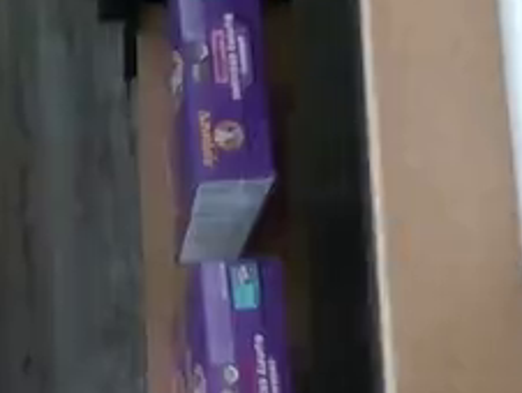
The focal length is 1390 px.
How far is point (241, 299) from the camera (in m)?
0.747
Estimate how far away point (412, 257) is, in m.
0.287
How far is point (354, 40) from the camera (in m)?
0.312
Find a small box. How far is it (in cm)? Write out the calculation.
Location: (220, 139)
Endpoints: (173, 103), (265, 101)
Apparent size = √((265 − 173)² + (103 − 101)²) = 92 px
Real size ≈ 5.4 cm
Depth = focal length × real size ÷ apparent size = 1390 × 5.4 ÷ 92 = 81.6 cm
